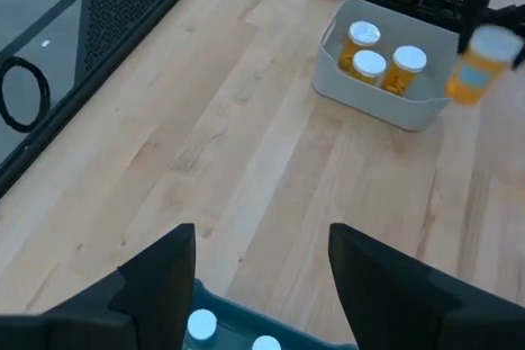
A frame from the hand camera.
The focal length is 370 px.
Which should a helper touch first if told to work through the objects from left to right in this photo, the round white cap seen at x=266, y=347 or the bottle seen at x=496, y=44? the round white cap
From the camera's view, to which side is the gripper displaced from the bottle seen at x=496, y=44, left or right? left
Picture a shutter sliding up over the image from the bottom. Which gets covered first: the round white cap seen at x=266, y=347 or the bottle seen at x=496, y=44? the round white cap
